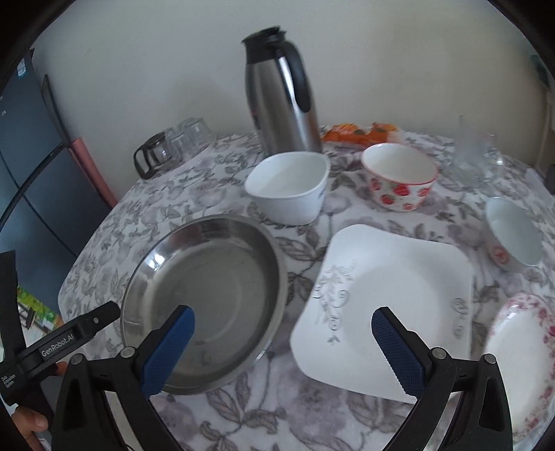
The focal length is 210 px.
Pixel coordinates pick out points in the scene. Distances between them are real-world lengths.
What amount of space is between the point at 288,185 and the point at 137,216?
0.374 metres

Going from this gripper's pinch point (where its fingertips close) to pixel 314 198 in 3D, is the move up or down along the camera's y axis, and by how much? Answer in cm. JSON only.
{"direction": "up", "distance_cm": 9.2}

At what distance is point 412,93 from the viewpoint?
363mm

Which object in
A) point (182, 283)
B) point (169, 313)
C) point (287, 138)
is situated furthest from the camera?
point (287, 138)

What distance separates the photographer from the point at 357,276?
21.7 centimetres

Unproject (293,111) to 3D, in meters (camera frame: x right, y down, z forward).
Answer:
(0.021, -0.234, 0.323)

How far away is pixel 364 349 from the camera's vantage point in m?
0.168

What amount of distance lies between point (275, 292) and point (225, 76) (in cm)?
63.1

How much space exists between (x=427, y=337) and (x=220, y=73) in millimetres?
751

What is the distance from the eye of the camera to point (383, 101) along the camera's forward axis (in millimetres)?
414

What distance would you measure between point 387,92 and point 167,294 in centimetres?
64.0

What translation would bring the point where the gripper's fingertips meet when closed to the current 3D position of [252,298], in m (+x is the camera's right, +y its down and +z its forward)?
(-0.034, 0.024, 0.106)

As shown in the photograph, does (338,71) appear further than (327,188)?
Yes

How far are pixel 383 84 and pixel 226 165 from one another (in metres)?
0.453

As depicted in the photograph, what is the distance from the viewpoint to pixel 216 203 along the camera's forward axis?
14.23 inches

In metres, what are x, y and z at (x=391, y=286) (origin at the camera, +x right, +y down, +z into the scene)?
(0.116, 0.043, 0.201)

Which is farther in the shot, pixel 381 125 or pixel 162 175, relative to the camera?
pixel 162 175

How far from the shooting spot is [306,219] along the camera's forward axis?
28.2cm

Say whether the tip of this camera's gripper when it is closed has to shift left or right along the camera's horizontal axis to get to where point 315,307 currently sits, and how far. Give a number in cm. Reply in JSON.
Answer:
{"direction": "right", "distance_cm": 3.0}

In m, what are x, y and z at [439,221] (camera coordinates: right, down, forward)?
(0.221, -0.033, 0.238)

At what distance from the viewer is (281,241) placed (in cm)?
28.0

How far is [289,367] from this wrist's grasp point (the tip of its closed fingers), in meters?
0.093

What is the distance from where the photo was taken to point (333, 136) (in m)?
0.384

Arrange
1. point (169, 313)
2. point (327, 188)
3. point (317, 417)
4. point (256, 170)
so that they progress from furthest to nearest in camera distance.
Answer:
point (327, 188), point (256, 170), point (169, 313), point (317, 417)

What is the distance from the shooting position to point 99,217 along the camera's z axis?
1.057m

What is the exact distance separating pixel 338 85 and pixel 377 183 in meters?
0.381

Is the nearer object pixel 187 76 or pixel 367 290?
pixel 367 290
